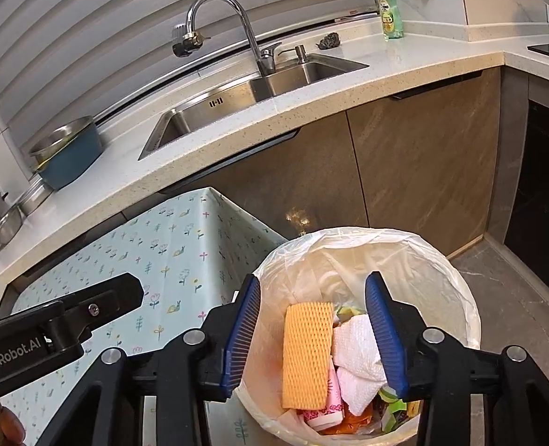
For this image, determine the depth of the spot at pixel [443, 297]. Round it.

27 centimeters

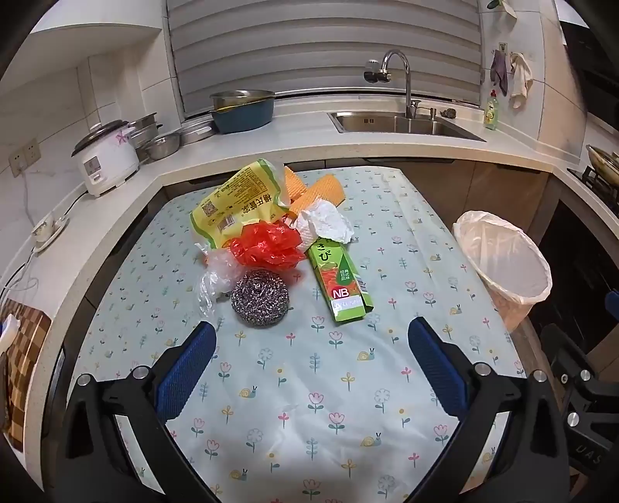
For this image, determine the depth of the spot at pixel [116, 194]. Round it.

56 centimeters

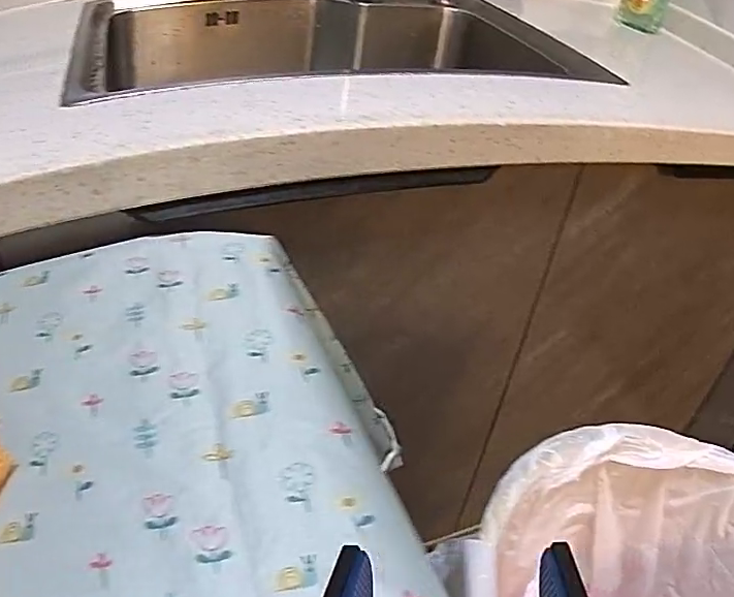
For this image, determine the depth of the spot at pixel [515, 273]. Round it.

64 centimeters

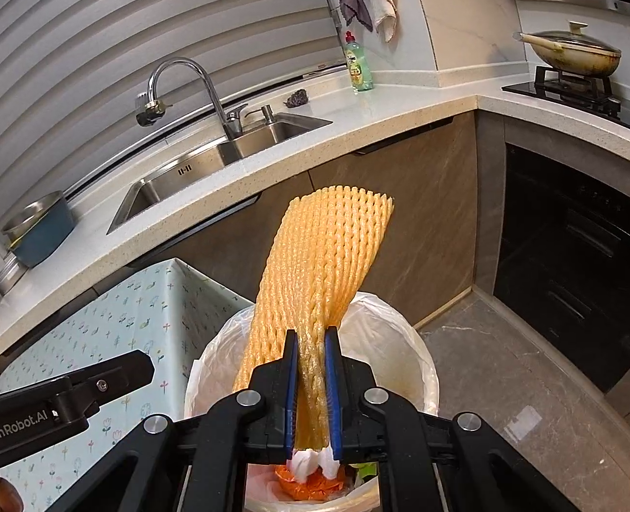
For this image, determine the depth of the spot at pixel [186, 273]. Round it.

51 centimeters

